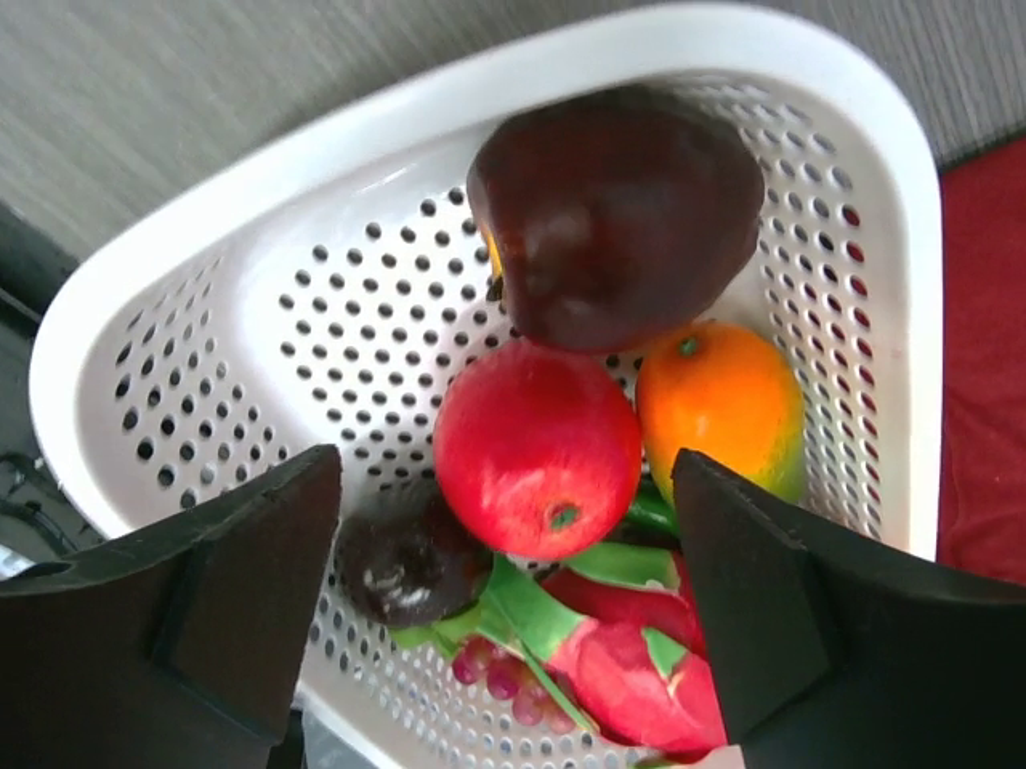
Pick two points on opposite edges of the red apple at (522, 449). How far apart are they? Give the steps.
Physical span ≈ 7.3 cm
Edges: (437, 427), (638, 479)
Span in the image = sqrt((638 - 437)^2 + (479 - 427)^2) = 208 px
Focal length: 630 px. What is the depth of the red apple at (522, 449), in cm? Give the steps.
Distance from the camera = focal length * physical span / span in the image = 630 * 7.3 / 208 = 22.1 cm
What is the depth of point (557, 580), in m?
0.28
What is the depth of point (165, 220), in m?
0.13
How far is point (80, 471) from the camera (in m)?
0.16
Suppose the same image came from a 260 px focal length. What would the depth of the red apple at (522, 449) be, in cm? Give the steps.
Distance from the camera = focal length * physical span / span in the image = 260 * 7.3 / 208 = 9.1 cm
